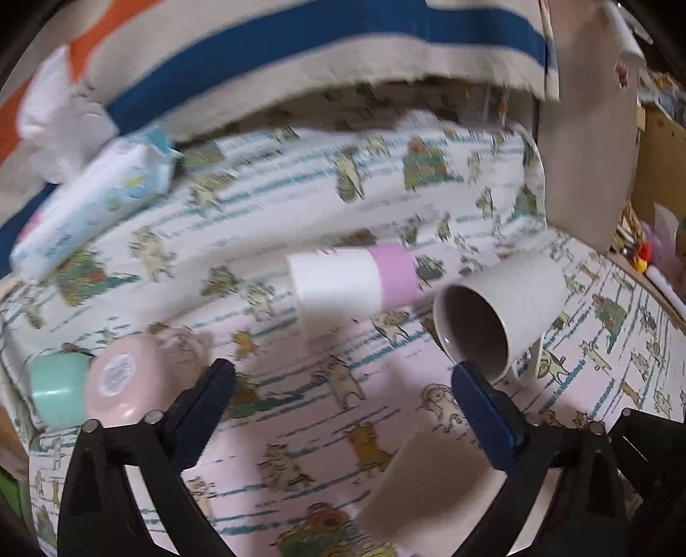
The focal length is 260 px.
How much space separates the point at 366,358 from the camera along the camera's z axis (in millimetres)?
223

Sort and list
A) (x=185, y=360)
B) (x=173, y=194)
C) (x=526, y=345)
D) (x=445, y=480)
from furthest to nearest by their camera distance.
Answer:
(x=185, y=360) > (x=173, y=194) > (x=526, y=345) > (x=445, y=480)

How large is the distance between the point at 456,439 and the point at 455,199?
299 millimetres

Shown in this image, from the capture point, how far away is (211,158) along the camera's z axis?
0.249 metres

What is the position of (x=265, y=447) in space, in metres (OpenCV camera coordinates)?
(-0.057, 0.122, 0.166)

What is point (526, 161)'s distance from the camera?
0.359 metres

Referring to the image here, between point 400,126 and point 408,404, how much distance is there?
12.28 inches

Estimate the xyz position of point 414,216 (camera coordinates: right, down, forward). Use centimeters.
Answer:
(9.1, -8.7, 31.0)

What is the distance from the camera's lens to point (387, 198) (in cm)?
26.8

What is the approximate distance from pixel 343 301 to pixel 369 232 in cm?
11.1

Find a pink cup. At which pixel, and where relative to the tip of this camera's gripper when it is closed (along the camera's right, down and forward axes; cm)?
(129, 381), offset (-12.9, 2.3, -1.6)

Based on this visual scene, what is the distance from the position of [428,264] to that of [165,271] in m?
0.289

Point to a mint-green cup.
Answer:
[55, 385]

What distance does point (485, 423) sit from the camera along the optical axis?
0.073 m

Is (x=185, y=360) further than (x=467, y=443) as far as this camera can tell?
Yes

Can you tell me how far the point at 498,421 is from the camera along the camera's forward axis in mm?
66

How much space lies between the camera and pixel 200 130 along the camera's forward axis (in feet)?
0.747

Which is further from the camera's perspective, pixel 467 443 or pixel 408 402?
pixel 408 402

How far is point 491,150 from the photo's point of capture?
1.003ft
